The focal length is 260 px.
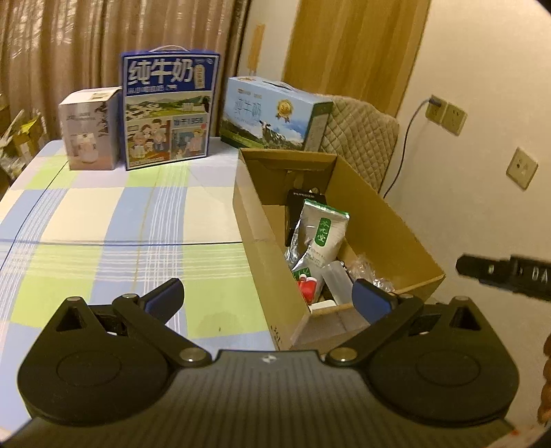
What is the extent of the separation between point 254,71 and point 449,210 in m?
0.953

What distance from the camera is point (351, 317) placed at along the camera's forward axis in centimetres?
24.2

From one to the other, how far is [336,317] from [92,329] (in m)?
0.218

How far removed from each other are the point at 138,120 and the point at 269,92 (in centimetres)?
33.1

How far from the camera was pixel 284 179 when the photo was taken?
0.521 m

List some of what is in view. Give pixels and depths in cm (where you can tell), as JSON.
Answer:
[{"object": "open cardboard box", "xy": [262, 262], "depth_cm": 34.0}, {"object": "black packet", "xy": [300, 199]}, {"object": "small white box", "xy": [91, 129], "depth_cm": 46.7}, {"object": "tall blue milk carton", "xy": [170, 107], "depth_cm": 52.7}, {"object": "light blue milk carton", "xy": [276, 114], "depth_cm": 62.4}]

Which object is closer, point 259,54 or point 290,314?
point 290,314

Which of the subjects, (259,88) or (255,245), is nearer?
(255,245)

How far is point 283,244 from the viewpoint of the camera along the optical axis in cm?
47.1

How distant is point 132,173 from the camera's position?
0.557 metres

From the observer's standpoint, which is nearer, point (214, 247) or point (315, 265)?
point (315, 265)

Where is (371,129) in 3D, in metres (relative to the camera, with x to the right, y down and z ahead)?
(0.377, -0.328, 0.853)

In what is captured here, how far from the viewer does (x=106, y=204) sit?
0.459m

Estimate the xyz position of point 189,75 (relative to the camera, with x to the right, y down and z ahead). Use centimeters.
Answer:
(-18.0, -32.4, 50.1)

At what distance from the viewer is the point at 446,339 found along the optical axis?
0.184ft

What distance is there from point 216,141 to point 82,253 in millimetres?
530

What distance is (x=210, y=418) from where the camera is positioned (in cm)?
3.9

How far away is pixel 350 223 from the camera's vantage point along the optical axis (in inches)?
19.66
